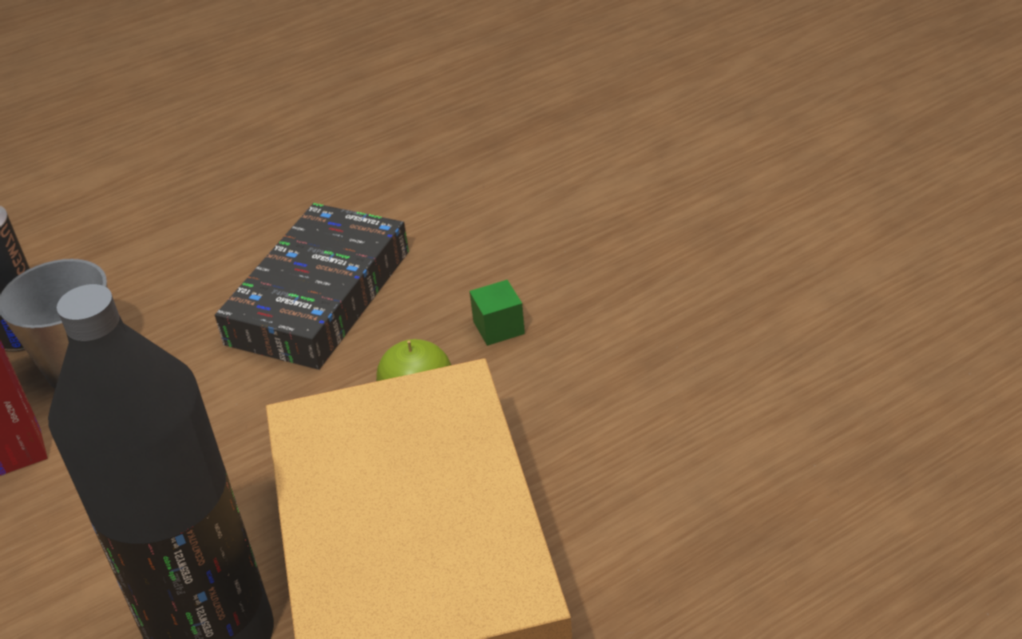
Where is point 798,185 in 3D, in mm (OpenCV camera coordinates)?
(285, -133, 1259)

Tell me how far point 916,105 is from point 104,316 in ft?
3.122

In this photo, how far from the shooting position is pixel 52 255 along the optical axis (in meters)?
1.263

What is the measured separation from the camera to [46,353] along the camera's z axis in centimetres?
106.7

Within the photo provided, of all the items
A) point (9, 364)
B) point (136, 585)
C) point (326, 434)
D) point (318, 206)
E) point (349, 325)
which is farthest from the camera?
point (318, 206)

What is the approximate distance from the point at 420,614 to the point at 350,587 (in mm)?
53

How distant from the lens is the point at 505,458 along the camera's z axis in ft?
2.959

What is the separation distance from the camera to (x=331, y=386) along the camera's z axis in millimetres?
1090

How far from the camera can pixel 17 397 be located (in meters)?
1.002

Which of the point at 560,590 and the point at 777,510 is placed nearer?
the point at 560,590

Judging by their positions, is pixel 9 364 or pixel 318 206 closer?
pixel 9 364

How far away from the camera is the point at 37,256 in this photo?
1264mm

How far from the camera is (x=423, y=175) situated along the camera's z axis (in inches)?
52.02

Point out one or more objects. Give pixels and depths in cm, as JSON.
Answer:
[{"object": "block", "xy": [497, 312], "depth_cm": 109.5}]

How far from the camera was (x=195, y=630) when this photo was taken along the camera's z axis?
833 mm

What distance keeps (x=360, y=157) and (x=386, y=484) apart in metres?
0.550

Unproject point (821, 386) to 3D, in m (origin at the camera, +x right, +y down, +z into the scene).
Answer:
(0.257, 0.055, 1.047)

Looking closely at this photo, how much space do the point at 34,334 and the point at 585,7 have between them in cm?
81.7
